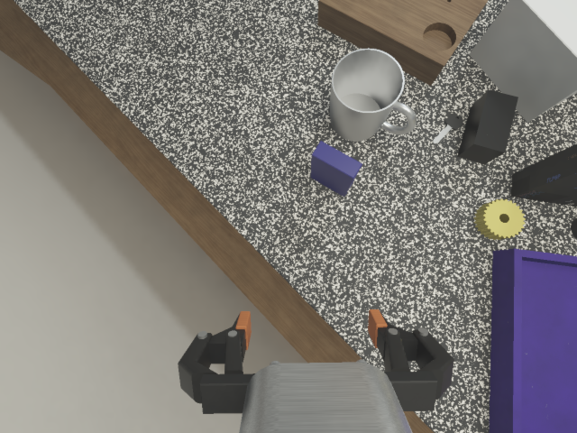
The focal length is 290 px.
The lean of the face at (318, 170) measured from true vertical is 0 degrees.
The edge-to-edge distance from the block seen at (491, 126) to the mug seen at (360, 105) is 2.9 inches.
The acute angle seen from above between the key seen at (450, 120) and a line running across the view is 46 degrees.
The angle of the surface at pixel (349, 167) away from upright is 90 degrees.
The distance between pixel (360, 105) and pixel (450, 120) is 4.8 inches.
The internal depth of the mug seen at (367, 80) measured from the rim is 3.1 inches.
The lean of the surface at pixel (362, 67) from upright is 2 degrees.
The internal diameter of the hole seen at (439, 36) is 1.6 inches.
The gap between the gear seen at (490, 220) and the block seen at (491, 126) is 2.0 inches.
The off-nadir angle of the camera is 11 degrees.
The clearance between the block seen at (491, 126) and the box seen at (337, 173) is 5.7 inches.
